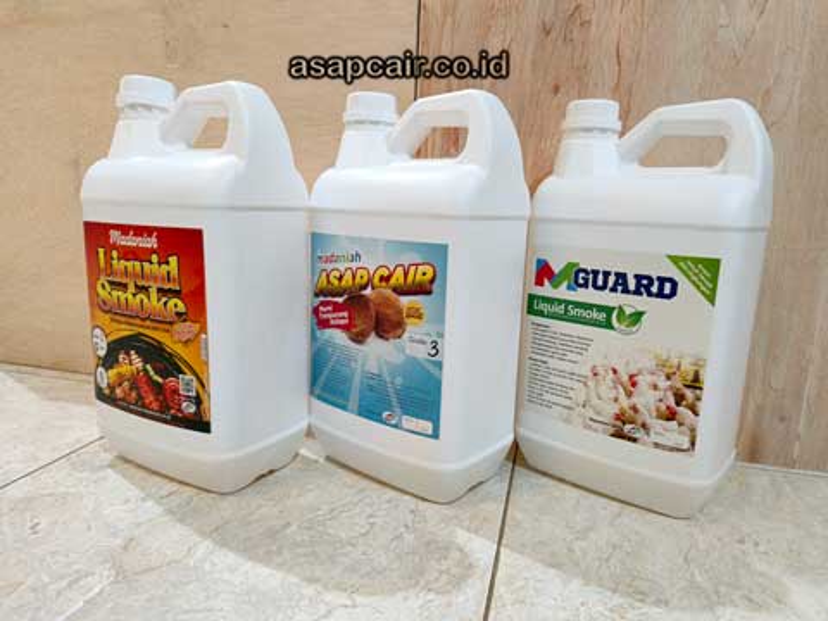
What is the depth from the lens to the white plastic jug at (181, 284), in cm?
49.8
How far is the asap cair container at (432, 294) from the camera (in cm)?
50.1
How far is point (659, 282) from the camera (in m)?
0.433
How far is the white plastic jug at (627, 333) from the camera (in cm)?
49.5
